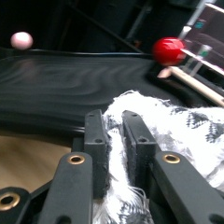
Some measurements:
Of the spot at [209, 51] and the spot at [119, 120], the lower depth value goes to the spot at [119, 120].
The 3D distance between the spot at [22, 20] and the spot at [130, 149] comes to 149 cm.
Looking through the camera, the spot at [212, 49] is about 146 cm away.
